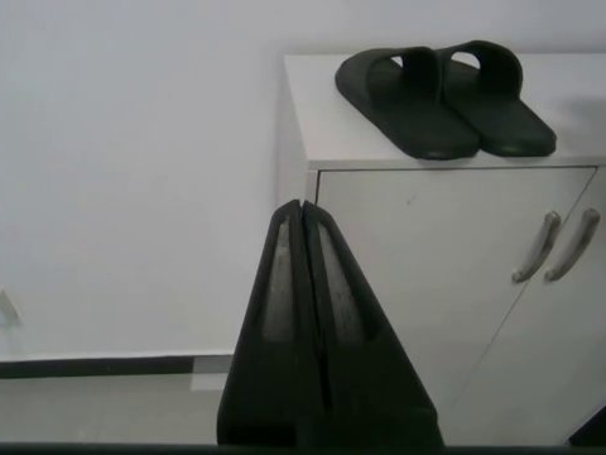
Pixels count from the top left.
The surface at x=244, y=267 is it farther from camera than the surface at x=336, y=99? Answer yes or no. yes
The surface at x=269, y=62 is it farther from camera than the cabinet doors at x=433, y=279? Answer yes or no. yes
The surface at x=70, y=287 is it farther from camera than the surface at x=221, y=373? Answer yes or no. no
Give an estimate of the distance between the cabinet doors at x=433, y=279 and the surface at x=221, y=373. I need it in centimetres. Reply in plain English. Roughly 57.6 cm.
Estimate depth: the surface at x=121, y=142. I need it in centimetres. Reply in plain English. 52.3 cm.
